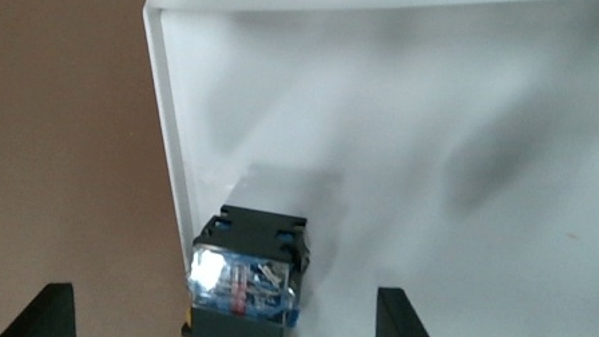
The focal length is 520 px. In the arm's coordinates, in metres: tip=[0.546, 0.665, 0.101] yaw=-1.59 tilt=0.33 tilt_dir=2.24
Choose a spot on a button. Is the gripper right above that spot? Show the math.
Button: at (246, 290)
Going straight down, the gripper lands at: (237, 285)
Error right in the picture ≈ 0.003 m
Error up in the picture ≈ -0.002 m
Picture right, in the arm's axes = (cos(yaw), sin(yaw)) = (cos(-1.59), sin(-1.59)) = (-0.019, -1.000)
Picture up, in the arm's axes = (-sin(yaw), cos(yaw)) = (1.000, -0.019)
Move = error right · picture right + error up · picture up = 0.003 · (-0.019, -1.000) + (-0.002) · (1.000, -0.019) = (-0.002, -0.003) m
Goal = tip + move = (0.546, 0.665) + (-0.002, -0.003) = (0.544, 0.662) m
Distance to move = √((-0.002)² + (-0.003)²) = 0.004 m
Lined up (within 0.02 m)? 0.004 < 0.02, so yes
